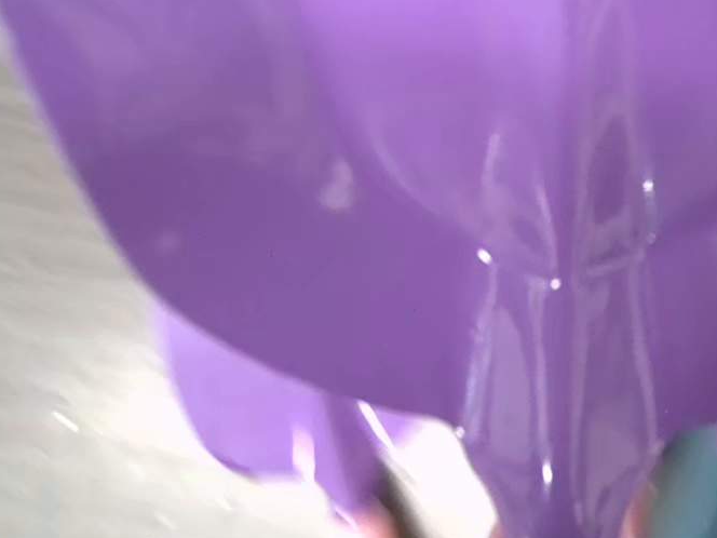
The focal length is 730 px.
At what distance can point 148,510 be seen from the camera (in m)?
0.257

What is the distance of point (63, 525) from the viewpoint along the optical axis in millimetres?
266

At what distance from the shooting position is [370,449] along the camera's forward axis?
8.95 inches

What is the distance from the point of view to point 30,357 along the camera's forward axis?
25.4cm

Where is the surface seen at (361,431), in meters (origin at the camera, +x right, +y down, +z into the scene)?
(0.003, 0.044, 0.226)

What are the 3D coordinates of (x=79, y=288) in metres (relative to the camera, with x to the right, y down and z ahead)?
(-0.075, 0.004, 0.244)

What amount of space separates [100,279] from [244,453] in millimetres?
63

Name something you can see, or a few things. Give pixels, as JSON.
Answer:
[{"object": "held shovel", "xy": [528, 14]}]

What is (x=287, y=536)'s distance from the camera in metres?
0.247

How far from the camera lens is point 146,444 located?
0.252 meters

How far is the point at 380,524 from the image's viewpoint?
22.7 centimetres

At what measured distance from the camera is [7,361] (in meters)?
0.256
